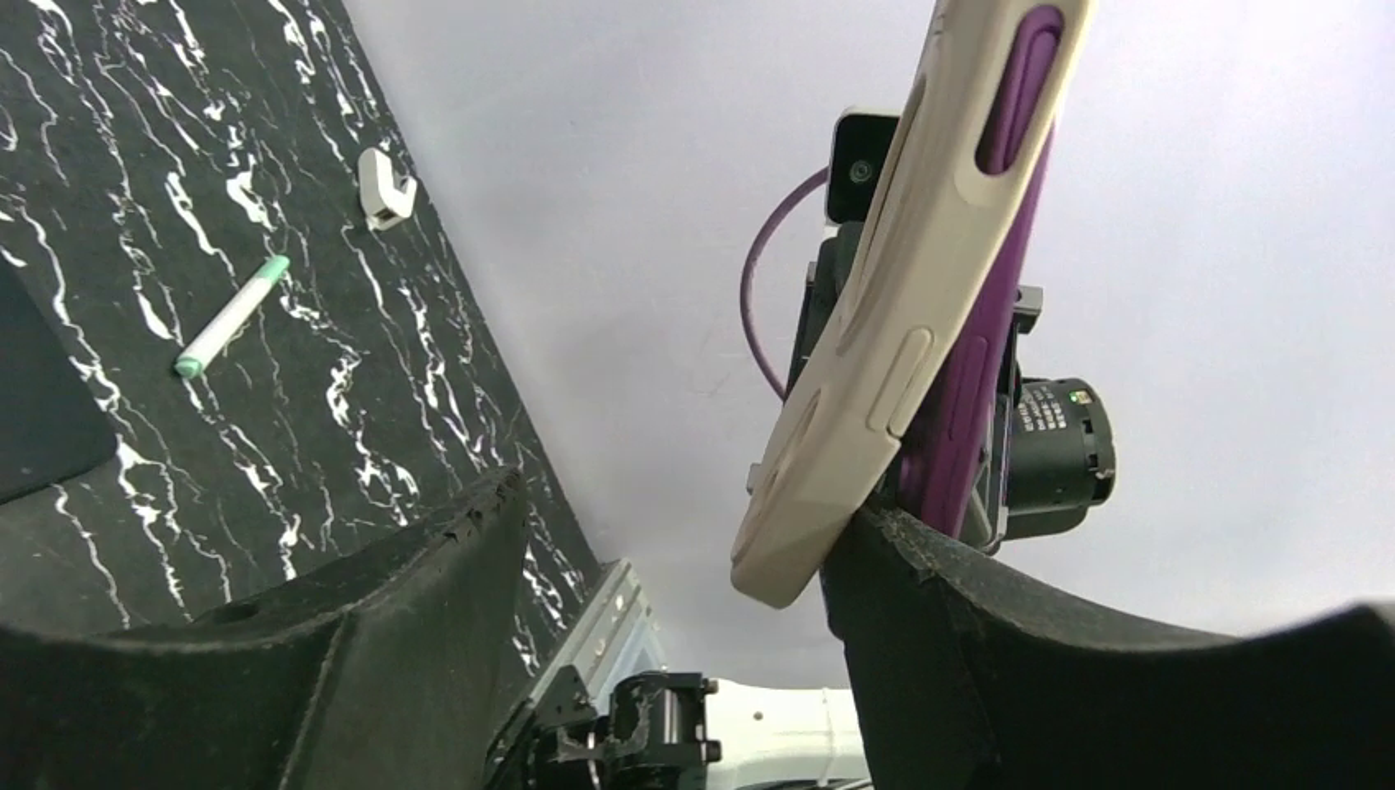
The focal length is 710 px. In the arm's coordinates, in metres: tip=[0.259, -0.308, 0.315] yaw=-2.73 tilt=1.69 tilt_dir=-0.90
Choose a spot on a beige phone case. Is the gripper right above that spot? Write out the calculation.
Beige phone case: pixel (941, 214)
Going straight down, the gripper lands: left of the image
Offset right in the image ≈ -0.041 m, after correcting for the viewing angle (in raw pixels, the point is right of the landing spot)
Offset up in the image ≈ -0.017 m
Image right, in the arm's axes = (cos(yaw), sin(yaw)) = (cos(-2.73), sin(-2.73)) = (-0.916, -0.400)
Image up, in the arm's axes = (-sin(yaw), cos(yaw)) = (0.400, -0.916)
Move = offset right × image right + offset up × image up = -0.041 × (-0.916, -0.400) + (-0.017) × (0.400, -0.916) = (0.031, 0.032) m
New position = tip + move = (0.259, -0.308) + (0.031, 0.032) = (0.290, -0.276) m
Length of the move = √(0.031² + 0.032²) = 0.045 m
Lined up (within 0.02 m)? 0.045 ≥ 0.02, so no
